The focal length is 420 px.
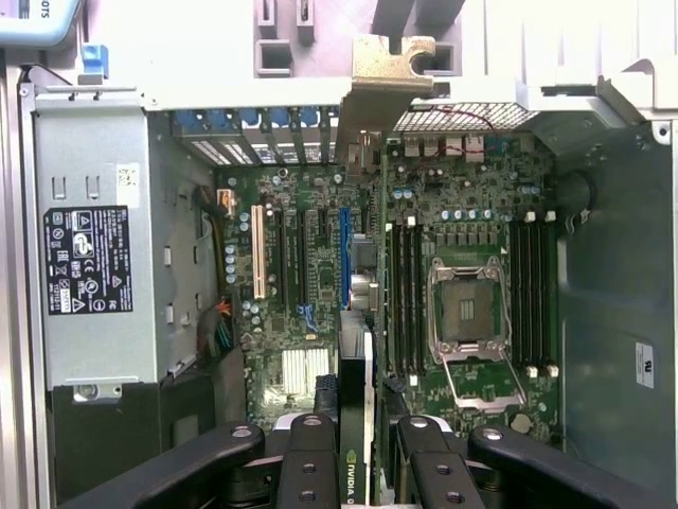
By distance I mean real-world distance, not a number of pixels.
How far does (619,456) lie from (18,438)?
1.704 feet

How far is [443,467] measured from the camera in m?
0.084

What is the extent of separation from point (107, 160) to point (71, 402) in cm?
14.7

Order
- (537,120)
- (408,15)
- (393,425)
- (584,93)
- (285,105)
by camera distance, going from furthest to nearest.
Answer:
(408,15) > (537,120) > (584,93) > (285,105) > (393,425)

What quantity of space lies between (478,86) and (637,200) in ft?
0.484

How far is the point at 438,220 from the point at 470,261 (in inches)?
2.01

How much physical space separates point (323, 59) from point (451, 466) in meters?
0.408

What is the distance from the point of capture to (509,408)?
0.406 m

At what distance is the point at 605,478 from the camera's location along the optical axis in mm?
81

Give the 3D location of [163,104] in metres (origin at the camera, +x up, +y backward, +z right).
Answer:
(0.091, -0.244, -0.103)

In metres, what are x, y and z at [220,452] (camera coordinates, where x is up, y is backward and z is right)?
(-0.041, -0.089, -0.025)

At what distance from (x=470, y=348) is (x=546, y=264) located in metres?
0.110

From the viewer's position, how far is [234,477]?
92 mm

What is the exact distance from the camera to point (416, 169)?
0.397 m

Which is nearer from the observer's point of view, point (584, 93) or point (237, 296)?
point (584, 93)

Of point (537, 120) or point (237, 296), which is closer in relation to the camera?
point (537, 120)

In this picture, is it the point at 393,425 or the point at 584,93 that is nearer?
the point at 393,425

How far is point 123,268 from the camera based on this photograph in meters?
0.249

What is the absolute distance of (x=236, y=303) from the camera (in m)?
0.384

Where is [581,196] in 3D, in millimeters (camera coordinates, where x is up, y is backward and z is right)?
(55, -364, 214)

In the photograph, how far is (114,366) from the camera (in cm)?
25.0

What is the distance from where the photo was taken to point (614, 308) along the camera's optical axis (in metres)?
0.324

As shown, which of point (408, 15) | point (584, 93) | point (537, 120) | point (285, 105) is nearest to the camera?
point (285, 105)
